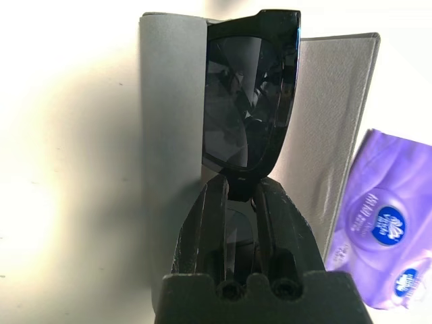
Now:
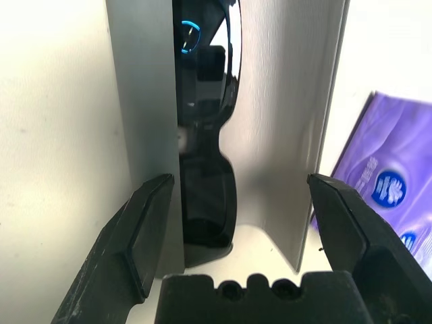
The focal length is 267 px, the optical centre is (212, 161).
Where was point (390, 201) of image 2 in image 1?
[390, 238]
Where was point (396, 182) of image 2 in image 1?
[396, 219]
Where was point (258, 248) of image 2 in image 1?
hidden
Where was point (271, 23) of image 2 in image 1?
hidden
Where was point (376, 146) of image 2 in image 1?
[374, 182]
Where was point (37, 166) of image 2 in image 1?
[44, 216]
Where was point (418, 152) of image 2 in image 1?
[417, 191]
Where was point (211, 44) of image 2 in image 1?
moved
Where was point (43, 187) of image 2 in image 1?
[49, 237]
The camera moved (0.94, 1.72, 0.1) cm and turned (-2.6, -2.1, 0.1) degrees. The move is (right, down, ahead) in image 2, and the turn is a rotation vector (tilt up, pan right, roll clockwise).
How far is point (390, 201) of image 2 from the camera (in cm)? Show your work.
Match in image 1: (390, 238)
Lens distortion: small
Corrected for the turn = (390, 238) rotated by (2.6, 2.1, -0.1) degrees = (402, 226)
Parallax in y = 226 - 201 = 25 px
Pixels from centre = 226 - 161 = 65 px
Depth = (focal length × move down - pixels from centre × move ahead) / parallax = (267 × 1.72 - 65 × 0.1) / 25 = (459.24 - 6.5) / 25 = 452.74 / 25 = 18.1 cm
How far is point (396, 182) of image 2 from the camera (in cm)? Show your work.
Match in image 1: (396, 219)
Lens distortion: small
Corrected for the turn = (396, 219) rotated by (2.6, 2.1, -0.1) degrees = (409, 207)
Parallax in y = 207 - 182 = 25 px
Pixels from centre = 207 - 161 = 46 px
Depth = (focal length × move down - pixels from centre × move ahead) / parallax = (267 × 1.72 - 46 × 0.1) / 25 = (459.24 - 4.6) / 25 = 454.64 / 25 = 18.2 cm
